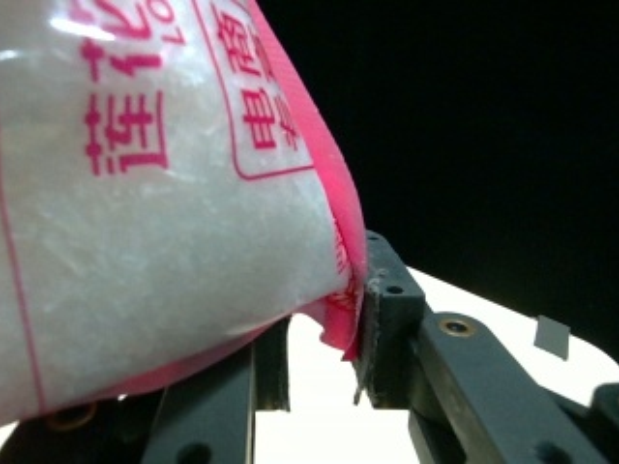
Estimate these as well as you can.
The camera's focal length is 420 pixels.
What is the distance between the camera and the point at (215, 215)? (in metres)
0.057 m

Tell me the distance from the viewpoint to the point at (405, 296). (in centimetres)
8.1 cm

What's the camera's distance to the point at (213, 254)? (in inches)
2.2 in

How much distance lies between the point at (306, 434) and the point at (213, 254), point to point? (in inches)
6.7 in

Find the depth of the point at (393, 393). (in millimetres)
86 mm

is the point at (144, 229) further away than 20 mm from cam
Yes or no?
Yes

